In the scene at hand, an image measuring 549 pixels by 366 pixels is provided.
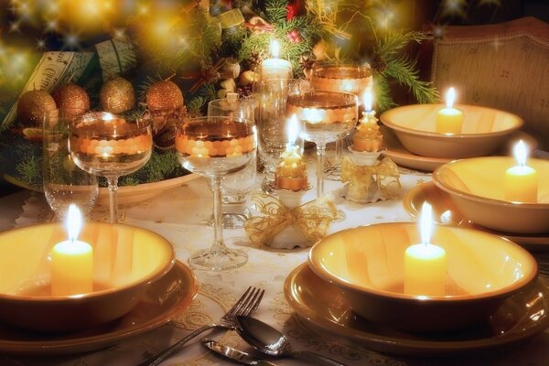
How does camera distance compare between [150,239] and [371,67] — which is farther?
[371,67]

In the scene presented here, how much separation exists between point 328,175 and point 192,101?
0.32 meters

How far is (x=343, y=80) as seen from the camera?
1.73 m

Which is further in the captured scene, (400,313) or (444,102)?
(444,102)

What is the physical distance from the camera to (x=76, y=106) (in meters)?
1.51

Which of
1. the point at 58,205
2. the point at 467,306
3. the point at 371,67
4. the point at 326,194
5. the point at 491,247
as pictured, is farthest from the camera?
the point at 371,67

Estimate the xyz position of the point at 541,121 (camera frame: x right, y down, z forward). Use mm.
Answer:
(724, -168, 2180)

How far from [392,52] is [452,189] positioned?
2.59 ft

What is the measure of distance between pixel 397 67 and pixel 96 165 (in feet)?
3.18

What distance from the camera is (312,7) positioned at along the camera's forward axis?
191cm

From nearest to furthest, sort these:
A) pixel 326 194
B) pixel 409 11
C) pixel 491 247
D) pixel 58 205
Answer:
1. pixel 491 247
2. pixel 58 205
3. pixel 326 194
4. pixel 409 11

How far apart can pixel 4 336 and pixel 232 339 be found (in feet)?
0.83

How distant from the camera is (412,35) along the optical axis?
209 centimetres

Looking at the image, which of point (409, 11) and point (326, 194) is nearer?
point (326, 194)

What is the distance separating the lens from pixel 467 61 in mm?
2346

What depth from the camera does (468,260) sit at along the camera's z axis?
1.02 m

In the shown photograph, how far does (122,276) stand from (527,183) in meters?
0.68

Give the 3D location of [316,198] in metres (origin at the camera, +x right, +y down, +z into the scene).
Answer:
(0.08, 0.03, 1.49)

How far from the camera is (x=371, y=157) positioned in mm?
1515

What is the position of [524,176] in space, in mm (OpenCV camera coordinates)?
(404, -11, 1296)

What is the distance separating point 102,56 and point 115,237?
27.1 inches

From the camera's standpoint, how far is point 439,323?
2.82ft

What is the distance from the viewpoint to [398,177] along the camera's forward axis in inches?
59.7
